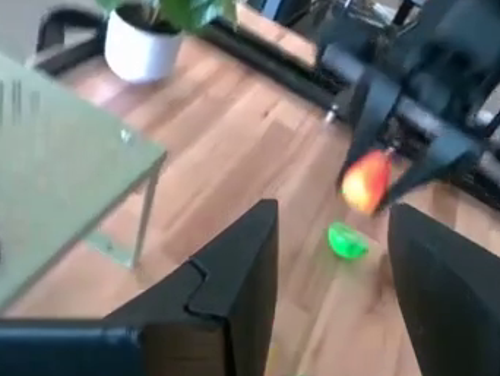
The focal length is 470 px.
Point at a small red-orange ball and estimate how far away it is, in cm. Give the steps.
Pixel: (364, 182)
Edge pixels: (355, 209), (377, 150)
Size in pixels = √((377 − 355)² + (209 − 150)²) = 63 px
True size ≈ 4.1 cm
Depth = focal length × true size ÷ size in pixels = 470 × 4.1 ÷ 63 = 30.6 cm
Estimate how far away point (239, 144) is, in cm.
61.8
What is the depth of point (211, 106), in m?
0.657
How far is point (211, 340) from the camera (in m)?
0.052
